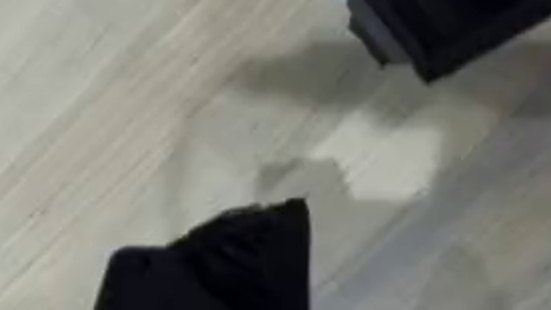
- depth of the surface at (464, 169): 12.3 in.
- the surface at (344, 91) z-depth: 12.5 in.
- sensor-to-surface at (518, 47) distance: 12.0 in.
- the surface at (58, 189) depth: 13.5 in.
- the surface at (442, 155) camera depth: 12.3 in.
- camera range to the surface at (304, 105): 12.7 in.
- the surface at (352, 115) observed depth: 12.5 in.
